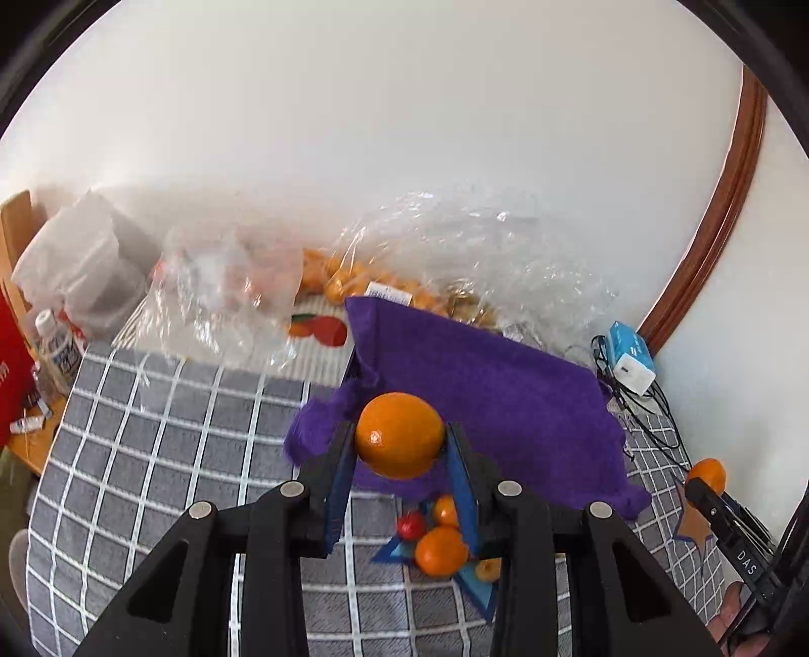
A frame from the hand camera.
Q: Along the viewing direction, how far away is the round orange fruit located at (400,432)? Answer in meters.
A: 0.108
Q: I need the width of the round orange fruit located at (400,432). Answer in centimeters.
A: 3.2
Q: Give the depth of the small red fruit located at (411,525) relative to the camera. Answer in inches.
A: 8.0
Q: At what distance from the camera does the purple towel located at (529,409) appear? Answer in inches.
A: 13.7
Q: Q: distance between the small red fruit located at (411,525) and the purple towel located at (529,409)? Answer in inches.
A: 8.4
